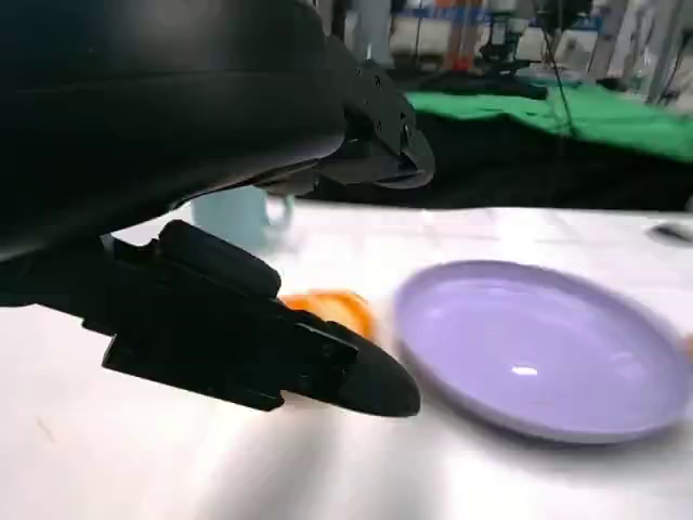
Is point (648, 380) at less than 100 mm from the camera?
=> no
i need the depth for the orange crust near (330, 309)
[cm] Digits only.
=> 28.0
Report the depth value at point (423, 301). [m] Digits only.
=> 0.345
